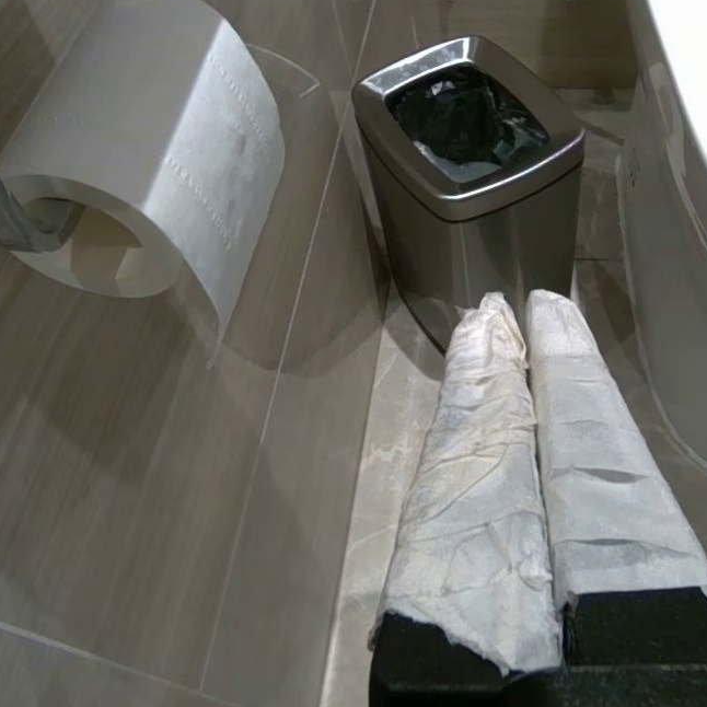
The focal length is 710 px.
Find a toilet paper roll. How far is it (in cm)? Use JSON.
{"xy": [147, 142], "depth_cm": 23.8}
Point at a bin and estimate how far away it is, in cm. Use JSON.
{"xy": [477, 213], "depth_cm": 66.6}
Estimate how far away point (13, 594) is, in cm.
30.1
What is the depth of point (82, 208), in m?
0.23
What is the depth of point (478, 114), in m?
0.77
